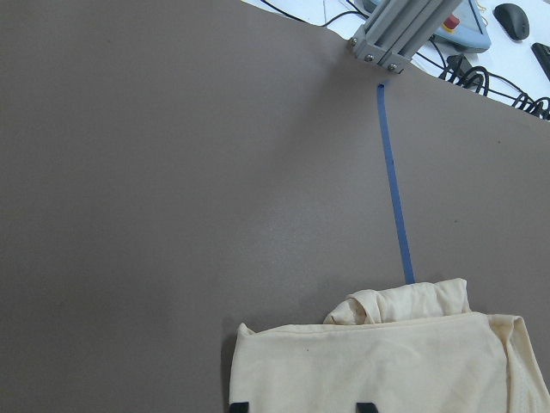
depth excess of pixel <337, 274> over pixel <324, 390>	5.3cm.
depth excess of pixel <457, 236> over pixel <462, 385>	8.6cm.
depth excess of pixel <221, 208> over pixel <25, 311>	8.1cm.
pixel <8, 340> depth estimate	21.6cm.
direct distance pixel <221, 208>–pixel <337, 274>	10.7cm.
